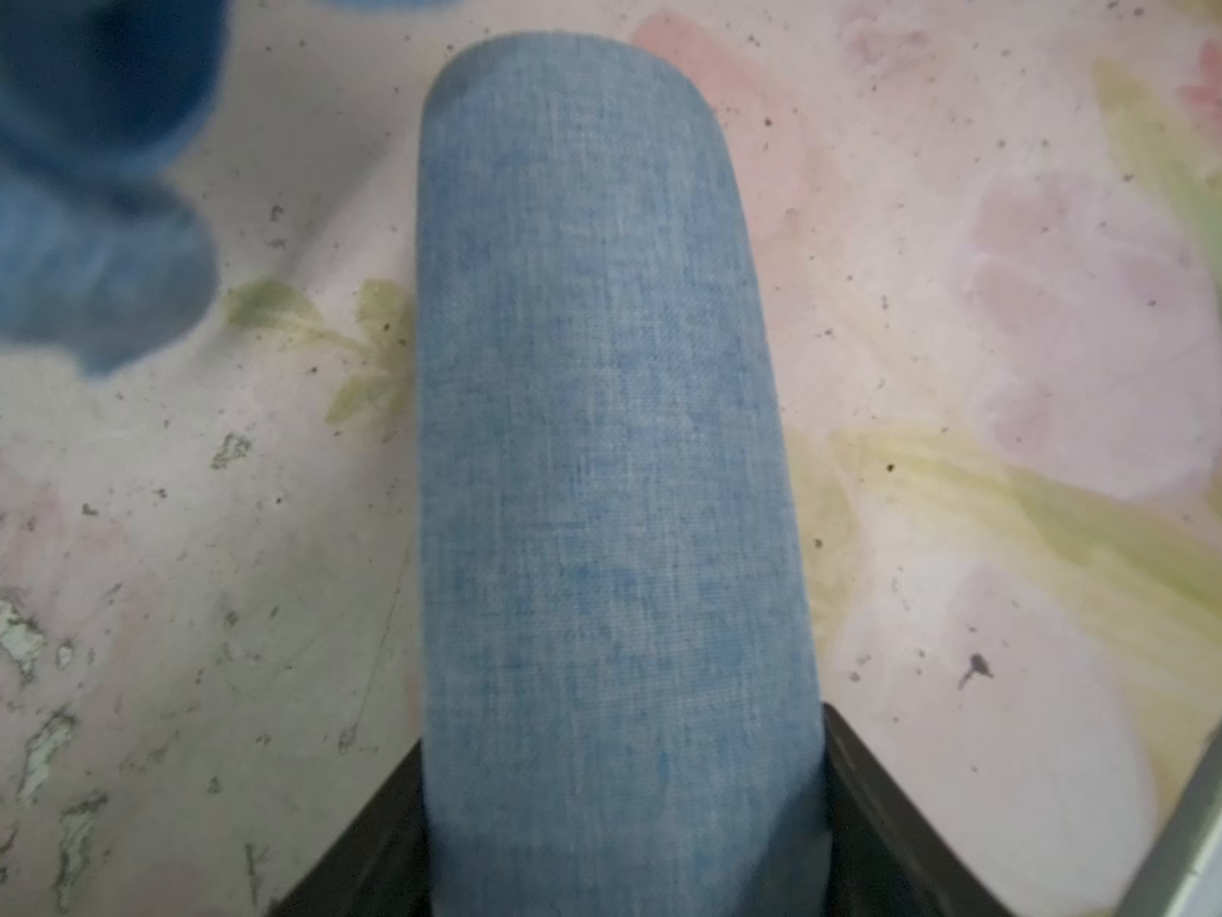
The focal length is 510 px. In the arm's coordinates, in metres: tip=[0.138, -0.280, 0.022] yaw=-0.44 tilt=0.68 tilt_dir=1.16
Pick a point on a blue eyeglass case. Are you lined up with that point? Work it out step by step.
Blue eyeglass case: pixel (593, 413)
Going straight down, the gripper lands at: (637, 739)
Gap right in the image ≈ -0.005 m
Gap up in the image ≈ 0.052 m
Image right, in the arm's axes = (cos(yaw), sin(yaw)) = (cos(-0.44), sin(-0.44)) = (0.905, -0.426)
Image up, in the arm's axes = (-sin(yaw), cos(yaw)) = (0.426, 0.905)
Move = gap right * image right + gap up * image up = -0.005 * (0.905, -0.426) + 0.052 * (0.426, 0.905) = (0.018, 0.049) m
Target = tip + move = (0.138, -0.280) + (0.018, 0.049) = (0.156, -0.231) m
Length of the move = sqrt(0.018^2 + 0.049^2) = 0.052 m
Lined up (within 0.02 m)? 0.052 >= 0.02, so no
